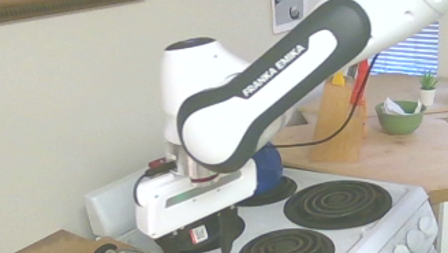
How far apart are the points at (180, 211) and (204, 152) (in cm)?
18.0
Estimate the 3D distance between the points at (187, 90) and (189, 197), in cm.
15.9
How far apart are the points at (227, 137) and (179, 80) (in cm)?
13.9
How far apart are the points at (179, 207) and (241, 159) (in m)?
0.19
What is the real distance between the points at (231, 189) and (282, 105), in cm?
27.2
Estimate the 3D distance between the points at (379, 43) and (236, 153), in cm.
19.5
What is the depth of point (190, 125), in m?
0.62
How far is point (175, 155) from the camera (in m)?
0.74
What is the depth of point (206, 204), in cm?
80.7
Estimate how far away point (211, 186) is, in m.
0.81
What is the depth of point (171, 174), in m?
0.76
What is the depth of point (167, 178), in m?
0.75
